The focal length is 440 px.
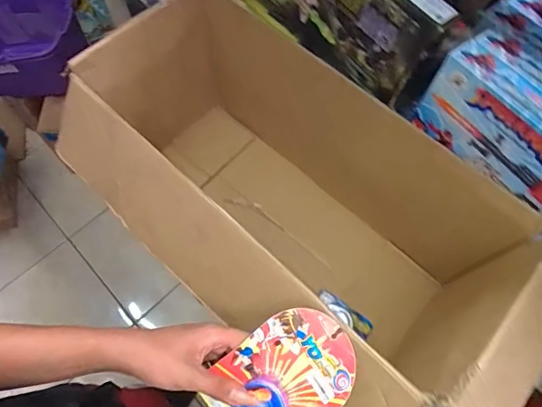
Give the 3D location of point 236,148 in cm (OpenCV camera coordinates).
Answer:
(-7.6, -12.0, 93.9)

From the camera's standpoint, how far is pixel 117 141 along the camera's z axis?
0.604 m

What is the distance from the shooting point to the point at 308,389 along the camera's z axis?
48.6cm

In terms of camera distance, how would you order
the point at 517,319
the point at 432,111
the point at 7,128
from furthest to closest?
1. the point at 7,128
2. the point at 432,111
3. the point at 517,319

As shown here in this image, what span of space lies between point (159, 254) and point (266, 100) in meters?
0.393

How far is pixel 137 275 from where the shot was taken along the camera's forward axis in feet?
4.870

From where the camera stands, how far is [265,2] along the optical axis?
0.907 meters

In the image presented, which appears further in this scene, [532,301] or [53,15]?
[53,15]

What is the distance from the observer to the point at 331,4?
0.728 metres

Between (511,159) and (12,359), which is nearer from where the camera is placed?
(12,359)

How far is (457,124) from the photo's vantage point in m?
0.677

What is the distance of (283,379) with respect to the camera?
0.493 m

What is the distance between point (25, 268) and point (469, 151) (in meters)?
1.427

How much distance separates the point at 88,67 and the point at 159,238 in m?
0.277

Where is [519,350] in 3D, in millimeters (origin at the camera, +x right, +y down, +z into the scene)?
(301, 177, 548)

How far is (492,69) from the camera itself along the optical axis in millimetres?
593

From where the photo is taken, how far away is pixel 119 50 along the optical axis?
0.660 m

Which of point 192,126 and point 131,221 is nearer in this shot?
point 131,221

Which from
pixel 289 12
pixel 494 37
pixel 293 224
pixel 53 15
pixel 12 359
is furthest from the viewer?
pixel 53 15

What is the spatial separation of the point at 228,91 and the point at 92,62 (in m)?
0.288

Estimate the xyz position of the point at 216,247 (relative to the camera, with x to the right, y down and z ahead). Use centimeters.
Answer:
(-7.5, 5.8, 59.6)

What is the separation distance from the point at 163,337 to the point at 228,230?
6.59 inches

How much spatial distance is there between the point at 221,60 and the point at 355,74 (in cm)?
24.6
